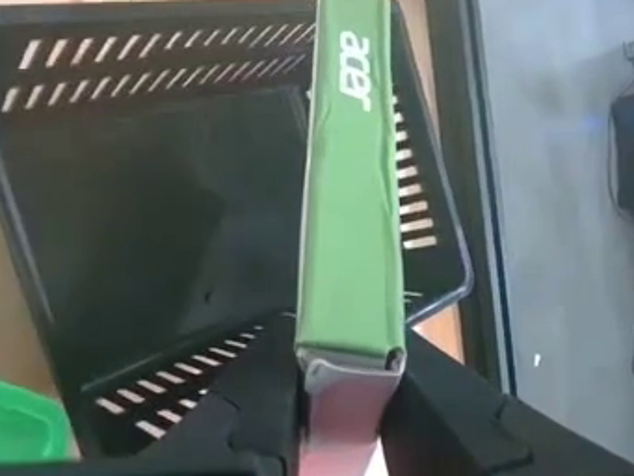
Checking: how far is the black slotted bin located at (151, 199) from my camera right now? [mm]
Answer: Around 201 mm
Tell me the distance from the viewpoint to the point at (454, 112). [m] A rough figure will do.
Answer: Around 0.31 m
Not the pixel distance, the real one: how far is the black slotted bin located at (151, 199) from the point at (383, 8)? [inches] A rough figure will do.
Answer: Around 4 in
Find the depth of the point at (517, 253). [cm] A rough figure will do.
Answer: Around 198 cm
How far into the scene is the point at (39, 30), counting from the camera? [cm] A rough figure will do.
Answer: Around 14 cm
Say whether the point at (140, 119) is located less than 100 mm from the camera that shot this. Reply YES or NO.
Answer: NO
